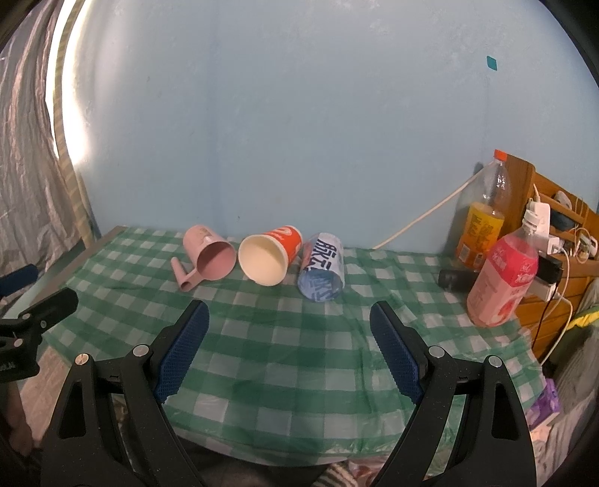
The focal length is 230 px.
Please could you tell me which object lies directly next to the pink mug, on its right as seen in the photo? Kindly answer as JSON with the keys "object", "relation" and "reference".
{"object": "orange and white paper cup", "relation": "next to", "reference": "pink mug"}
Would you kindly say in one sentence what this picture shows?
The picture shows a gripper in front of a cloth-covered table that holds tipped-over cups and some bottles.
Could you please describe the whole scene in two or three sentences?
A table with a green and white checked cloth stands against a light blue wall, with a few cups and similar containers lying on their sides near the back and two plastic bottles at the right. Black gripper jaws with blue pads reach in from the bottom of the view. Behind the bottles is a wooden organizer with cables and small items, and a shiny curtain-like sheet hangs at the left.
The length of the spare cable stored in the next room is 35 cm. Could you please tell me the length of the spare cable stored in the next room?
35 cm
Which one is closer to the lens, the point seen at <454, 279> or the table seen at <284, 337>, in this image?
table
